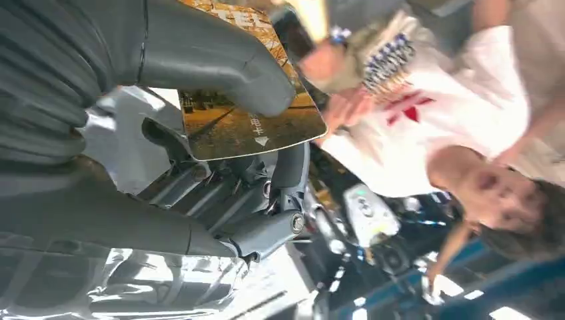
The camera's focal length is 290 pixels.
From where the camera stands, is the surface at [340, 39] or the surface at [288, 35] closer? Return JSON.
=> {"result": "surface at [288, 35]"}
Any idea how far the surface at [340, 39] is from the surface at [288, 35] in inches? Return JSON.
=> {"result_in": 6.0}
